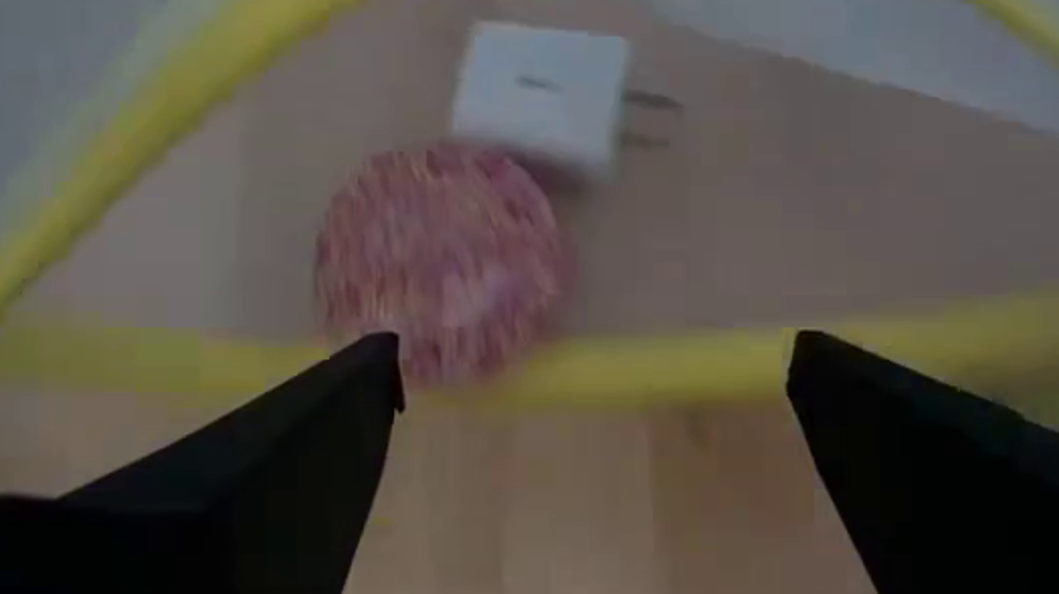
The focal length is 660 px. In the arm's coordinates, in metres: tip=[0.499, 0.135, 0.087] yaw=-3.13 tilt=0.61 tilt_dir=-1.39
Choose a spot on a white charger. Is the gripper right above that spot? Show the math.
White charger: at (540, 93)
Spot straight below the gripper: (594, 374)
Offset right in the picture ≈ -0.015 m
Offset up in the picture ≈ 0.087 m
Picture right, in the arm's axes = (cos(yaw), sin(yaw)) = (cos(-3.13), sin(-3.13)) = (-1.000, -0.012)
Picture up, in the arm's axes = (-sin(yaw), cos(yaw)) = (0.012, -1.000)
Move = offset right × picture right + offset up × picture up = -0.015 × (-1.000, -0.012) + 0.087 × (0.012, -1.000) = (0.016, -0.087) m
Goal = tip + move = (0.499, 0.135) + (0.016, -0.087) = (0.515, 0.048) m
Length of the move = √(0.016² + (-0.087)²) = 0.088 m
Lined up (within 0.02 m)? 0.088 ≥ 0.02, so no
